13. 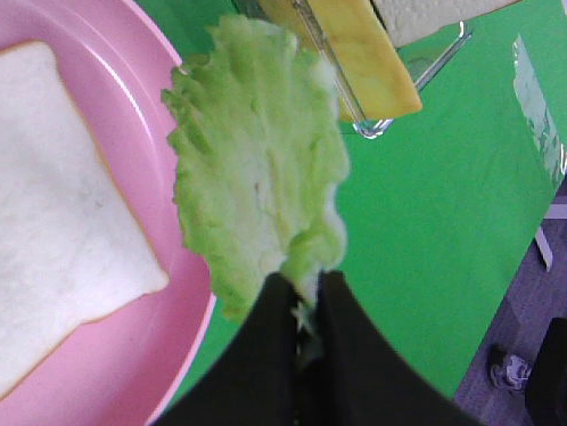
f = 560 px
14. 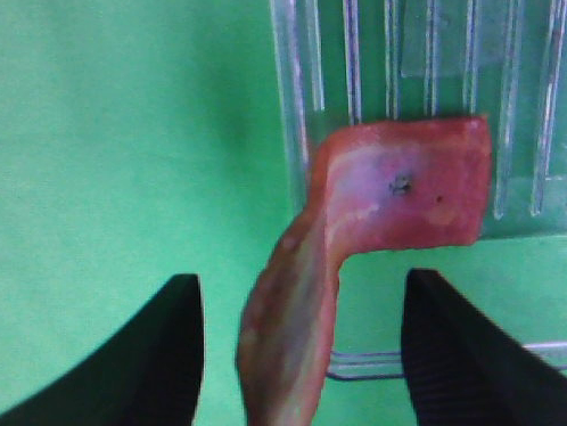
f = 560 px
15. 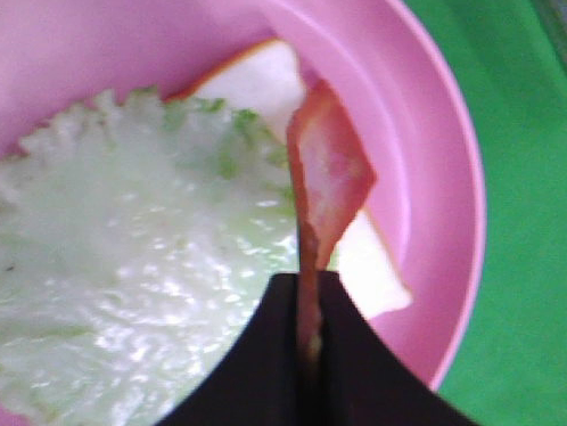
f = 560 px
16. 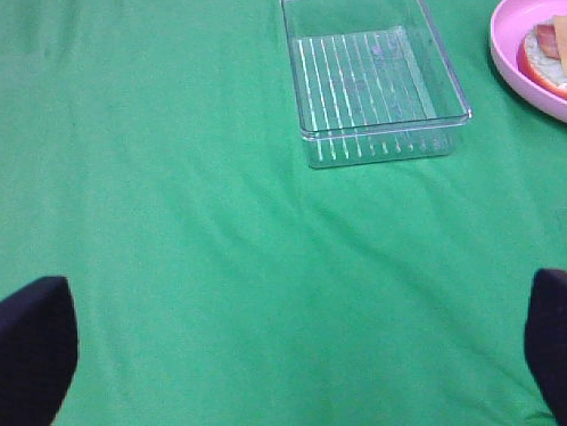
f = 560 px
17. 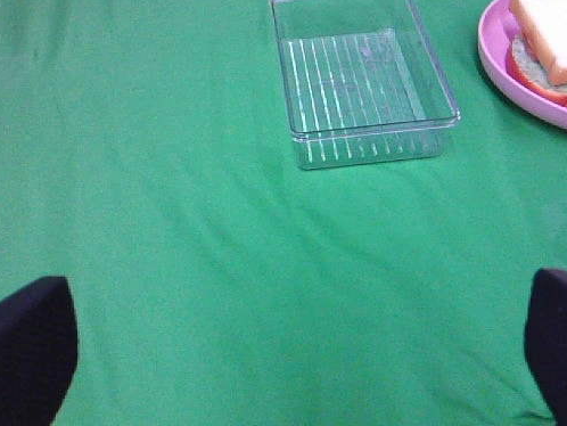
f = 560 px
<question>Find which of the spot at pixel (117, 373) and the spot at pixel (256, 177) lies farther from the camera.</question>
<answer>spot at pixel (256, 177)</answer>
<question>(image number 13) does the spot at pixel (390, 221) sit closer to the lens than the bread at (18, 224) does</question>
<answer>no</answer>
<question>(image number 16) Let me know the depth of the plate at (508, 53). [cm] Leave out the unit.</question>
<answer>51.2</answer>
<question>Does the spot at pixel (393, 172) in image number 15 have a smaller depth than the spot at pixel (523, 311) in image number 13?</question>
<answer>yes</answer>
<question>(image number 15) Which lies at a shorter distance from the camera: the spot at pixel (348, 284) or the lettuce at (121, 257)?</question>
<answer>lettuce at (121, 257)</answer>
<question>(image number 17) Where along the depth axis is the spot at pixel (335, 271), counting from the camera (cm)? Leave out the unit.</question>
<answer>40.7</answer>
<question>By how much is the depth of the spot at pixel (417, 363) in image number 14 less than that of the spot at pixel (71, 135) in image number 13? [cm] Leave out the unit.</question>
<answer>9.7</answer>
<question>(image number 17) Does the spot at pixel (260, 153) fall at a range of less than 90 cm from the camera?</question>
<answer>yes</answer>
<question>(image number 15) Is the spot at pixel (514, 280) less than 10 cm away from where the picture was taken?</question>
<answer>no</answer>
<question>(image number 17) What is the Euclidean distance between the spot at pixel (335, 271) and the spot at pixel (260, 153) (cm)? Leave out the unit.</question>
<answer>12.7</answer>
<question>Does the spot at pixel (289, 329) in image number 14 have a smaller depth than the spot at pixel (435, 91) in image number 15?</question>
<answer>yes</answer>
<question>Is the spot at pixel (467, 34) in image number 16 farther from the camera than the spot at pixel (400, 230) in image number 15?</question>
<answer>yes</answer>
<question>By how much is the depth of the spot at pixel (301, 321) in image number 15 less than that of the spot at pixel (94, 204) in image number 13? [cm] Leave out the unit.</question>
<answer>11.6</answer>
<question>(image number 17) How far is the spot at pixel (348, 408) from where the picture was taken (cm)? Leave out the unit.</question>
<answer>35.5</answer>
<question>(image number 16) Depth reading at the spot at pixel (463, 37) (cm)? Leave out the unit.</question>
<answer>54.7</answer>
